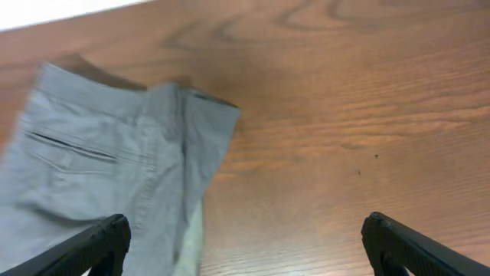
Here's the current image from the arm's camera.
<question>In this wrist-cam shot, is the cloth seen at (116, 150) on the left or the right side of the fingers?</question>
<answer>left</answer>
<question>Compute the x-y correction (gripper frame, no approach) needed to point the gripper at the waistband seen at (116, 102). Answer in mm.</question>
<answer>left by 180 mm, down by 34 mm</answer>
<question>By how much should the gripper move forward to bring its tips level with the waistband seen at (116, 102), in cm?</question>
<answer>around 25.9 cm</answer>
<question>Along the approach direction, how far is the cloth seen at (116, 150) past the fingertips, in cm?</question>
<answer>around 20.0 cm</answer>
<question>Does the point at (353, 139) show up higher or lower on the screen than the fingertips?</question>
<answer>higher</answer>
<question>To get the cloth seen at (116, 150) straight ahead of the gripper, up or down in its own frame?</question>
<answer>down</answer>
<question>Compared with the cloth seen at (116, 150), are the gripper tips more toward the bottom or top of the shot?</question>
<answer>bottom</answer>
